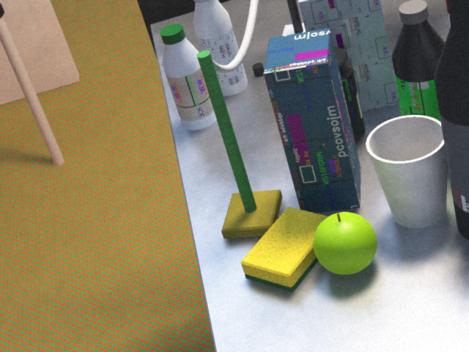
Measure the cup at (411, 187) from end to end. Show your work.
True size ≈ 11.9 cm
Opposite edges: (400, 117), (418, 227)
Size in pixels = √((418 − 400)² + (227 − 117)²) = 111 px
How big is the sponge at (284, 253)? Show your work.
True size ≈ 9.8 cm
Opposite edges: (262, 282), (316, 214)
Size in pixels = √((316 − 262)² + (282 − 214)²) = 87 px
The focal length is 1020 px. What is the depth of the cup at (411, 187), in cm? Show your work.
Depth = focal length × true size / size in pixels = 1020 × 11.9 / 111 = 109.4 cm
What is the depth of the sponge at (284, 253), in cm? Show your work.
Depth = focal length × true size / size in pixels = 1020 × 9.8 / 87 = 114.9 cm
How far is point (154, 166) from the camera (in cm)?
253.8
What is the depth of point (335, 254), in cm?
102.6
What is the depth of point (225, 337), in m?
1.03
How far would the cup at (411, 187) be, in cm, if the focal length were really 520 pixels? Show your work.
Depth = focal length × true size / size in pixels = 520 × 11.9 / 111 = 55.7 cm
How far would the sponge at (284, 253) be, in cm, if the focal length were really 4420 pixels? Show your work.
Depth = focal length × true size / size in pixels = 4420 × 9.8 / 87 = 497.9 cm
